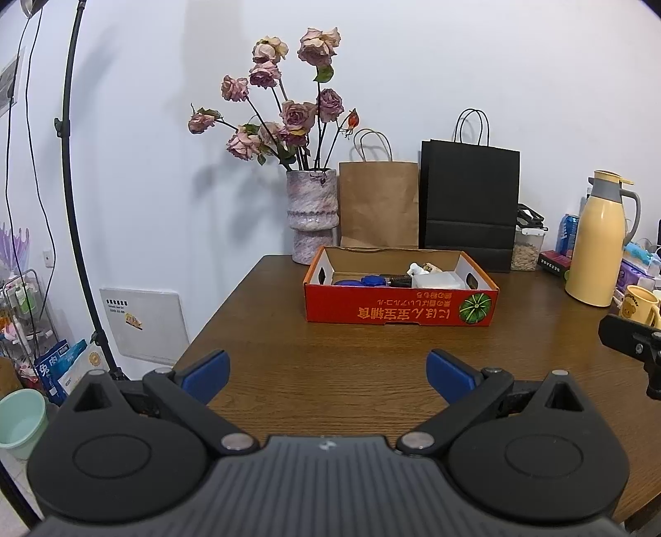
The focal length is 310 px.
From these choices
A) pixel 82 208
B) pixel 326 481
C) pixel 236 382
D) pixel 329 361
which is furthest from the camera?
pixel 82 208

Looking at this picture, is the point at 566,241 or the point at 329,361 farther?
the point at 566,241

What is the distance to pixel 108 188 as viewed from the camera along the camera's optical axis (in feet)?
2.90

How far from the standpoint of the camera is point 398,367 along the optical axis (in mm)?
403

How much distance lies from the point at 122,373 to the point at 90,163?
30.70 inches

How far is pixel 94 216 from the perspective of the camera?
926 mm

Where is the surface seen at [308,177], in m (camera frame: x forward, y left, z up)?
(0.697, 0.046, 0.231)

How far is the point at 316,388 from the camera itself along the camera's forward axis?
14.37 inches

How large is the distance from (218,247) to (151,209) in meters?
0.28

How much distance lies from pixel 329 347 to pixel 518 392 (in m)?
0.38

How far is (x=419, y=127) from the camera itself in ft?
2.44

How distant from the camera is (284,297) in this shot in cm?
61.3

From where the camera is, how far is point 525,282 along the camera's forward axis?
2.201 ft

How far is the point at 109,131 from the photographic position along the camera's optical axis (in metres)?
0.80

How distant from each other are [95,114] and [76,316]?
936 millimetres

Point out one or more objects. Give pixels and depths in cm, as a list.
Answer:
- red cardboard box (400,308): 49.1 cm

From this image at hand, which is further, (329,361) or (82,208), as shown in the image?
(82,208)

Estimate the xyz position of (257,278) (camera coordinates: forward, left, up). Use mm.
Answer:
(711, 166, -5)
